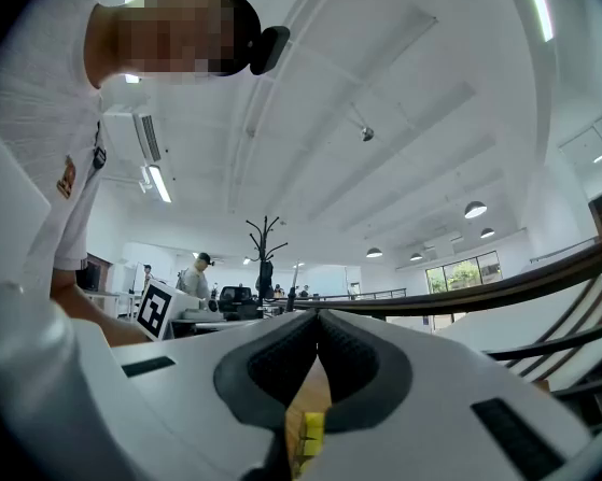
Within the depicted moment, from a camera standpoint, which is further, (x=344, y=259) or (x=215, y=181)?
(x=344, y=259)

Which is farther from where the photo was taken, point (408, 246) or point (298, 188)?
point (408, 246)

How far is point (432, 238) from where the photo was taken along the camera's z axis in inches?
254.82

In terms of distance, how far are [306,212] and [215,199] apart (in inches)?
123.02

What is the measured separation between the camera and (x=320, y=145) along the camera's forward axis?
307.5 cm

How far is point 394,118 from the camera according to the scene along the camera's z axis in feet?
8.044

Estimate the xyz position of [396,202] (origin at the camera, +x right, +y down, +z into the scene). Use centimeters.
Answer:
(329.3, -127.7, 493.4)

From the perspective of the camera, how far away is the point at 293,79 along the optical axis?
192.4 cm

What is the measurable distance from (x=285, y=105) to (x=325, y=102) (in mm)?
726

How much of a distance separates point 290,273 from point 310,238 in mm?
1645

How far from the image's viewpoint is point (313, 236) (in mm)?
6680

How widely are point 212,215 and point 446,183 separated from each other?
8.096 metres

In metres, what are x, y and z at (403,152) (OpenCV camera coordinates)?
(2.495, -2.160, 3.200)

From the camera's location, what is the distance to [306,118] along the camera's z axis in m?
2.645

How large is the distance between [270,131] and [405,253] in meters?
7.871

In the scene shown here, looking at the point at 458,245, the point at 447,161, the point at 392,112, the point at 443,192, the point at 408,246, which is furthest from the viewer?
the point at 408,246

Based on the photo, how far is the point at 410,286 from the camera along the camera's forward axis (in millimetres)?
6819

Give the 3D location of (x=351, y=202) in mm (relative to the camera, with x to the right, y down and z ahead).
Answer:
(1715, -1277, 5241)

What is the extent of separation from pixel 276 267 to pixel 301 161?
3.957 m

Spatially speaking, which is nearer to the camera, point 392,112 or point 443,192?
point 392,112

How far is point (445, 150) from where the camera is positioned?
2842mm

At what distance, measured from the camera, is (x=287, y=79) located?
6.304ft

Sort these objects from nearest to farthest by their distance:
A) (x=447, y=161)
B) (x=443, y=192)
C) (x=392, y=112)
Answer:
1. (x=392, y=112)
2. (x=447, y=161)
3. (x=443, y=192)
